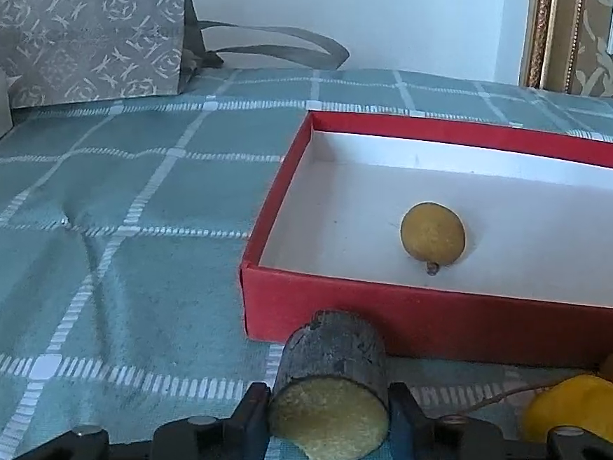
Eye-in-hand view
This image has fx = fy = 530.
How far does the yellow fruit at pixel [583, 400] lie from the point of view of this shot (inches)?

6 in

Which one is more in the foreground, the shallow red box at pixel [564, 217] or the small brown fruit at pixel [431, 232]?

the small brown fruit

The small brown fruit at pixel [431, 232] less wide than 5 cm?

yes

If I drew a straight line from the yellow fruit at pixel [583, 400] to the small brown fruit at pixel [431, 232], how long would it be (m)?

0.11 m

